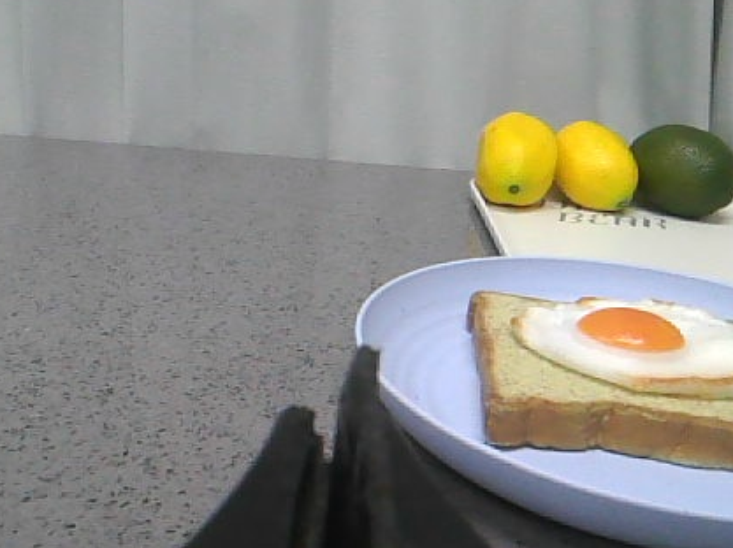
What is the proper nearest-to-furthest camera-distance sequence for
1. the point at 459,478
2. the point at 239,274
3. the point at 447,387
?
the point at 459,478
the point at 447,387
the point at 239,274

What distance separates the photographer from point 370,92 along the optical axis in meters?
0.765

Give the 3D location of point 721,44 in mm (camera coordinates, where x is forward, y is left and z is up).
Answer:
(749, -302, 195)

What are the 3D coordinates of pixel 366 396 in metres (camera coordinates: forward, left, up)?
(0.121, 0.000, -0.017)

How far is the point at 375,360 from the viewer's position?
13.4 cm

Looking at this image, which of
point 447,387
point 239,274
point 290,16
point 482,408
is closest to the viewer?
point 482,408

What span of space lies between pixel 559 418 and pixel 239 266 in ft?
0.795

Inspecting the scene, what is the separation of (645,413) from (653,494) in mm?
29

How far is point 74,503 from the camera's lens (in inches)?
10.77

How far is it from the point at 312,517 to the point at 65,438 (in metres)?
0.234

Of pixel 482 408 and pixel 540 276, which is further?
pixel 540 276

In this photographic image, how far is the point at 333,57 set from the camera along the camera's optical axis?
75.2 centimetres

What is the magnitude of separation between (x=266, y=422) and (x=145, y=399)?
0.165ft

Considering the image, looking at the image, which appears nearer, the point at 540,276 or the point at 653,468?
the point at 653,468

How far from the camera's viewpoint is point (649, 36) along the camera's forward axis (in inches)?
29.19

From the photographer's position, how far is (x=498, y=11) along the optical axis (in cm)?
73.9

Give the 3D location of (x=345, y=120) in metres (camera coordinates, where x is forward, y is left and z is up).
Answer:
(0.774, 0.019, 0.138)

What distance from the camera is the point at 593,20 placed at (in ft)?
2.425

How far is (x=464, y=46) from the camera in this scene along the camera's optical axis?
29.51 inches

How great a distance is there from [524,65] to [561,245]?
23.8 cm

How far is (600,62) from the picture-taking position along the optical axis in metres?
0.753

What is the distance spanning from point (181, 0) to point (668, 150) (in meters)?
0.413

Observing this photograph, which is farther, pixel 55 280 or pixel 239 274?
pixel 239 274
